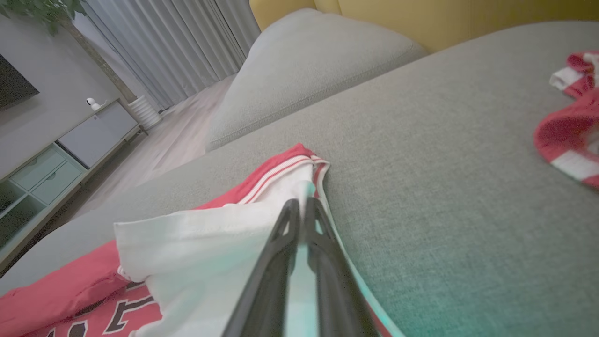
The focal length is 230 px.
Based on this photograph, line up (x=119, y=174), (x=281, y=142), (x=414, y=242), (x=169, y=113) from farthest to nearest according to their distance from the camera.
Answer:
(x=169, y=113), (x=119, y=174), (x=281, y=142), (x=414, y=242)

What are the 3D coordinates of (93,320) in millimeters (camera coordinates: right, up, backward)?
(-161, -103, -171)

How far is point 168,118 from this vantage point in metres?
2.876

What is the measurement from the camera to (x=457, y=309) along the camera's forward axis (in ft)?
0.317

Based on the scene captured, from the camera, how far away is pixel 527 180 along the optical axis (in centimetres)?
12.2

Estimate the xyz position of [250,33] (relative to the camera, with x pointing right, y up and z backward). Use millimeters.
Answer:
(-645, 1984, -2945)

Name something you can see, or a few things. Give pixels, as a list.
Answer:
- garment (210, 233)

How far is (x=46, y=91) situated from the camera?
6.722ft

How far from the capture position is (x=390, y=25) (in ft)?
2.114

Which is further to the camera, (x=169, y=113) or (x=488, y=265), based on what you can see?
(x=169, y=113)

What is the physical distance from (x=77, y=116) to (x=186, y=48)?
156.1 cm

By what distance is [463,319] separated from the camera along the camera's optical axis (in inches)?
3.69

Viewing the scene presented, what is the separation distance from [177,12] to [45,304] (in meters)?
3.677

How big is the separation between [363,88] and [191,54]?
3596 millimetres

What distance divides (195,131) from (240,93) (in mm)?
1507

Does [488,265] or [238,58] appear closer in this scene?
[488,265]

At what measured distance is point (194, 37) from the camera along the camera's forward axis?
9.691 feet

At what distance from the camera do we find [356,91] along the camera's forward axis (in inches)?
12.00
